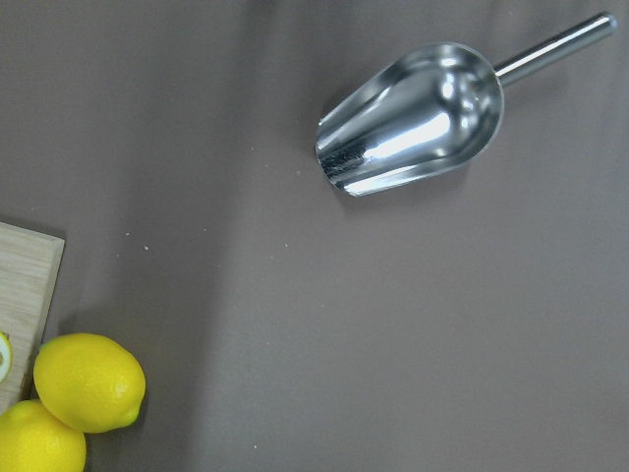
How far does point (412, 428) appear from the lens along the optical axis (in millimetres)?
401

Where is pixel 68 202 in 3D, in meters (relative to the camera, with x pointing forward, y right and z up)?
(0.375, -0.204, 0.027)

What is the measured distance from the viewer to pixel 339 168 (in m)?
0.369

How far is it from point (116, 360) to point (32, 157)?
18.1 centimetres

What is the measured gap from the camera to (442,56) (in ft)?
1.139

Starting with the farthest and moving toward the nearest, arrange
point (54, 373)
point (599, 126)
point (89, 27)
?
point (599, 126)
point (89, 27)
point (54, 373)

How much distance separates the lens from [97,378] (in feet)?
1.067

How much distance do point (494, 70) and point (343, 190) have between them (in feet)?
0.488

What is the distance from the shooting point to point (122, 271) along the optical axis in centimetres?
38.1

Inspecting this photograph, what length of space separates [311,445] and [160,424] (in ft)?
0.430

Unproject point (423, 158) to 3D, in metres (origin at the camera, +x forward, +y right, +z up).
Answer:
(0.357, 0.084, 0.059)

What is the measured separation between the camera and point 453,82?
351 mm

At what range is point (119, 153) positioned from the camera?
1.231ft

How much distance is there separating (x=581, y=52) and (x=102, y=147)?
412 millimetres

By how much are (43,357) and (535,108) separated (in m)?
0.437

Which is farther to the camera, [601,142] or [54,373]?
[601,142]

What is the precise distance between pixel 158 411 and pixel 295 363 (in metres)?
0.123

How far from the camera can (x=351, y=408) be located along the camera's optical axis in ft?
1.305

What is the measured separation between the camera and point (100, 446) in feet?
1.267

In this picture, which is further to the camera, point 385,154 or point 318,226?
point 318,226

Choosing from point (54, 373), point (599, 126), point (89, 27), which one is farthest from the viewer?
point (599, 126)

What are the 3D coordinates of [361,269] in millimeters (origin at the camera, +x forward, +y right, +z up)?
(391, 39, -30)

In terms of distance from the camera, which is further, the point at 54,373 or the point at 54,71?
the point at 54,71
